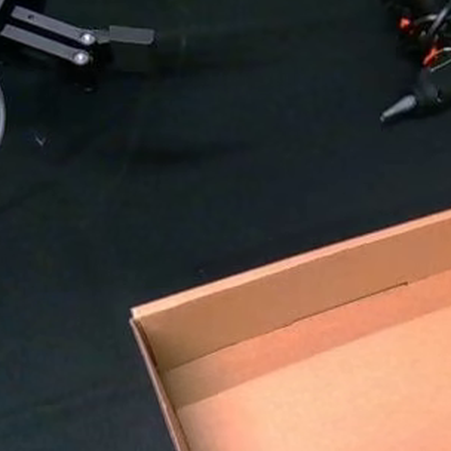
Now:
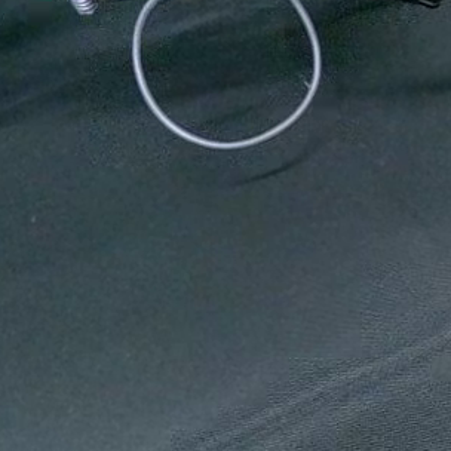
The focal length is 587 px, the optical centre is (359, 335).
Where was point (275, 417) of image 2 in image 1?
out of view
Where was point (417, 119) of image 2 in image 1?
[132, 187]
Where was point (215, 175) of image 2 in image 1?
out of view
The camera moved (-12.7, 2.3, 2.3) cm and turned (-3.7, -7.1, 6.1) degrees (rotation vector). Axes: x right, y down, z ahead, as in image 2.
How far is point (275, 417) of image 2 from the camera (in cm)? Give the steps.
In image 1: out of view, so can't triangulate
Estimated depth ≈ 23.2 cm
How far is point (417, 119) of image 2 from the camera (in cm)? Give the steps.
In image 1: (132, 187)
Lens distortion: small
Without the rotation = (132, 187) rotated by (3.7, 7.1, -6.1) degrees = (193, 174)
Disparity in x = 193 - 417 = -224 px
Pixels from centre = 193 - 359 = -166 px
Depth = (focal length * move right - pixels from centre * move ahead) / disparity = (587 * (-12.7) - (-166) * 2.3) / (-224) = (-7454.9 - (-381.8)) / (-224) = -7073.1 / (-224) = 31.6 cm
